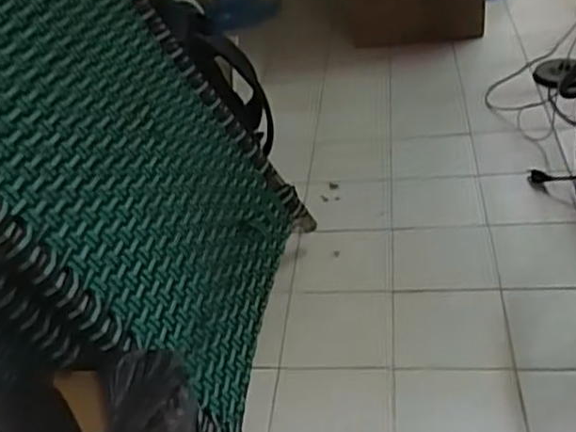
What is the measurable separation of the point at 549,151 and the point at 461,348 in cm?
82.5

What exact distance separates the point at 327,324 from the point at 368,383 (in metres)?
0.163

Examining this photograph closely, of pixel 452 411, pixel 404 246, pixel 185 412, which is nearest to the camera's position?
pixel 185 412

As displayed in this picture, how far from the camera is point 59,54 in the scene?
3.339ft

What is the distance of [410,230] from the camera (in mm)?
1612

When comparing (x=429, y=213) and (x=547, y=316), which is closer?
(x=547, y=316)

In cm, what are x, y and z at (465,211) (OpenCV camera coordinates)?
(40.6, -1.0, 165.4)

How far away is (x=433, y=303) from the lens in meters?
1.410

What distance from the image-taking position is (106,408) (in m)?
0.807

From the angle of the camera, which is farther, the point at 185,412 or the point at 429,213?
the point at 429,213

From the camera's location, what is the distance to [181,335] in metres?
1.028

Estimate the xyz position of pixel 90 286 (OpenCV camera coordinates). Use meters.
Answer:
(-0.257, 0.092, 0.912)

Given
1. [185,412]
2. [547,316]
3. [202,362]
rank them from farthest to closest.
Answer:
[547,316]
[202,362]
[185,412]

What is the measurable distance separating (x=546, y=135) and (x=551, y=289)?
2.085 feet

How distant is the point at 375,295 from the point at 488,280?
0.742 feet

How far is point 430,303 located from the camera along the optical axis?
1.413 meters

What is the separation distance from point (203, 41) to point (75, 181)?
85.6 centimetres

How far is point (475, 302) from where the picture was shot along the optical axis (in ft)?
4.575

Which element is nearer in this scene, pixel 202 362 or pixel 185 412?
pixel 185 412

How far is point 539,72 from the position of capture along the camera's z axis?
7.574 ft

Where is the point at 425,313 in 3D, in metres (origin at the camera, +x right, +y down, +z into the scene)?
(0.265, 0.189, 1.381)

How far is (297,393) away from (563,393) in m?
0.442

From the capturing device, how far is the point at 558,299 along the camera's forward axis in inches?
54.88
